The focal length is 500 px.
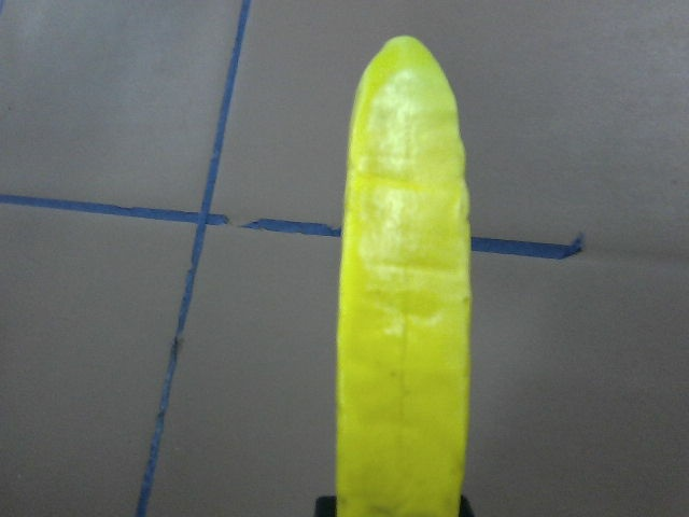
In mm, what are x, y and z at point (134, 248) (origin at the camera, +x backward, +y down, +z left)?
(-479, -8, 204)

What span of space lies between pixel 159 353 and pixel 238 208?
0.147m

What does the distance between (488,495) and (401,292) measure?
0.257 m

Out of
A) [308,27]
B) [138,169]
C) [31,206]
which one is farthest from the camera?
[31,206]

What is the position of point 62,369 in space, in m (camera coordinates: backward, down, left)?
(-0.483, 0.110, 0.275)

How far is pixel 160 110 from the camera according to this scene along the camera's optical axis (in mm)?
501

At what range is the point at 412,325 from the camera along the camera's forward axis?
123 millimetres

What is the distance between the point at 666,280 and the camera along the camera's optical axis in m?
0.307

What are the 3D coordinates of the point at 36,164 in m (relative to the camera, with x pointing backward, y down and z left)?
(-0.559, -0.104, 0.349)

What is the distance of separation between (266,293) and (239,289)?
0.027 m

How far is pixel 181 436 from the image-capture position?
1.370 feet

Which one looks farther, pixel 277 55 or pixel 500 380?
pixel 277 55

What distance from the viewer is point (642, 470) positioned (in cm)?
29.3

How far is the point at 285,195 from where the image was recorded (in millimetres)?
425

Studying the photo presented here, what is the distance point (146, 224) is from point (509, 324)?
0.342 m

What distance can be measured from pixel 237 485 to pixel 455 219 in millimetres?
340

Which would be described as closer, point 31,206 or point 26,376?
point 26,376

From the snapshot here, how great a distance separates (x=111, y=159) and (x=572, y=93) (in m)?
0.434

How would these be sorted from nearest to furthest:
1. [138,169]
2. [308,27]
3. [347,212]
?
[347,212] → [308,27] → [138,169]

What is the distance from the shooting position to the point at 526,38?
371mm

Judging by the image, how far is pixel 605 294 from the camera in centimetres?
31.9

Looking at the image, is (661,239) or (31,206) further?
(31,206)

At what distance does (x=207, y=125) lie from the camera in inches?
18.63
